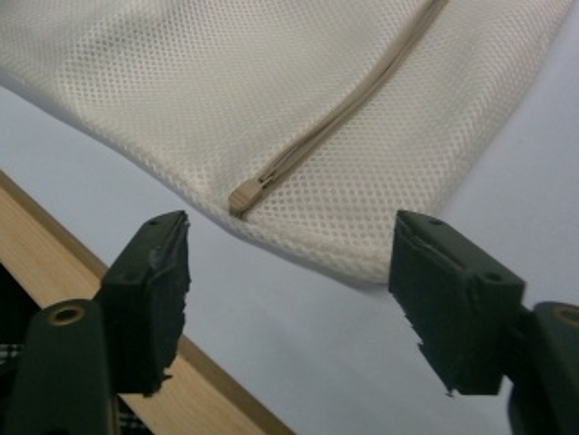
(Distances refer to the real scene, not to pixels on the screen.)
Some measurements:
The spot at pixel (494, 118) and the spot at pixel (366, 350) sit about 138 millimeters from each other.
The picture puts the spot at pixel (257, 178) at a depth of 189 millimeters.
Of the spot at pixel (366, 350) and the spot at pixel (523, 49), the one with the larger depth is the spot at pixel (523, 49).
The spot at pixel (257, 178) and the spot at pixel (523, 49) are 171 millimeters apart.
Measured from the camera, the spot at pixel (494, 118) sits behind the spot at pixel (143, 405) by 51 millimeters.
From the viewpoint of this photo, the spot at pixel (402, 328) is 158 millimeters away.
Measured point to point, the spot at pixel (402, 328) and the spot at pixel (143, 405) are 109 millimeters apart.
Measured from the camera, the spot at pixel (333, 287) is 168 millimeters away.
